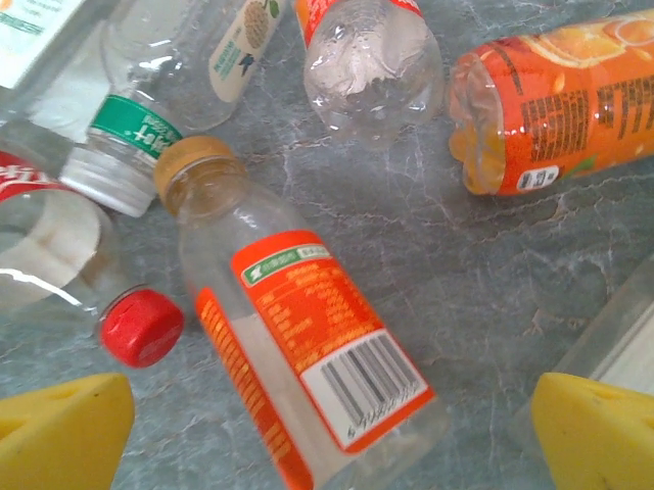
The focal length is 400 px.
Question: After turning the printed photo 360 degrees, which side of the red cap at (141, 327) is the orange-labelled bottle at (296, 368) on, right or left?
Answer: right

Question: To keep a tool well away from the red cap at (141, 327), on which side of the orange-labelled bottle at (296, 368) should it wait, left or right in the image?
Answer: right

